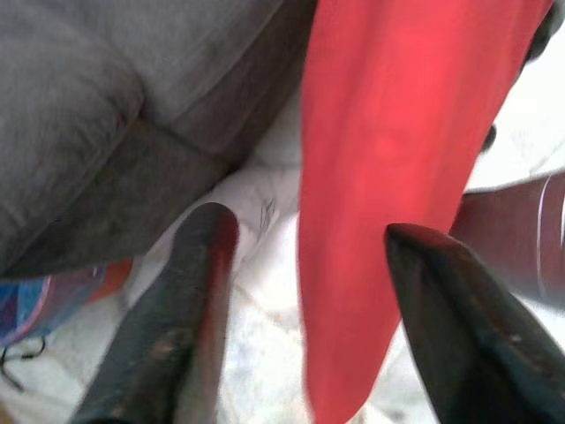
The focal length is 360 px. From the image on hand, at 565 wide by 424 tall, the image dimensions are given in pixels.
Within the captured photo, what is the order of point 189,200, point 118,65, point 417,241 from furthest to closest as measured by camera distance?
point 189,200
point 118,65
point 417,241

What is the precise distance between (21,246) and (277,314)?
53.5cm

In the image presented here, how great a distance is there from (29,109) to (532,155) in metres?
0.870

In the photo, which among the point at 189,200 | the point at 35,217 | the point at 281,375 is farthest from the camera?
the point at 281,375

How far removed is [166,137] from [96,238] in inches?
5.17

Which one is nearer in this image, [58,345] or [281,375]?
[281,375]

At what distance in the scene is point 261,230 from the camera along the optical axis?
1.984ft

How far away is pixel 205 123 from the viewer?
0.421 meters

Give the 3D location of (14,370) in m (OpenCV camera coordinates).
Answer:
(-0.693, 0.410, 0.921)

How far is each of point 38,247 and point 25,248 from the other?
0.019m

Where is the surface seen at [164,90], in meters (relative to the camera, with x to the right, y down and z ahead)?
(-0.123, -0.123, 0.369)

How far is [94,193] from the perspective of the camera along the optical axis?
33.2cm

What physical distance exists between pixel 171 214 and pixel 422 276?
1.570 feet

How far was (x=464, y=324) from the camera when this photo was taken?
0.202 ft

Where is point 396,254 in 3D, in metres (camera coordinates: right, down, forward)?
(0.028, 0.011, 0.091)

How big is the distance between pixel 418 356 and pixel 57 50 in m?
0.379

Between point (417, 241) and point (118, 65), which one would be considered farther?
point (118, 65)

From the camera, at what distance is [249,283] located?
29.99 inches

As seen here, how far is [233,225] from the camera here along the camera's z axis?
0.096 m

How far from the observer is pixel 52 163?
27.3cm

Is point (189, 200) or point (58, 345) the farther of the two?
point (58, 345)

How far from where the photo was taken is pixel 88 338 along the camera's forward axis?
871 millimetres

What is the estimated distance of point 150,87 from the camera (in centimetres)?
36.5
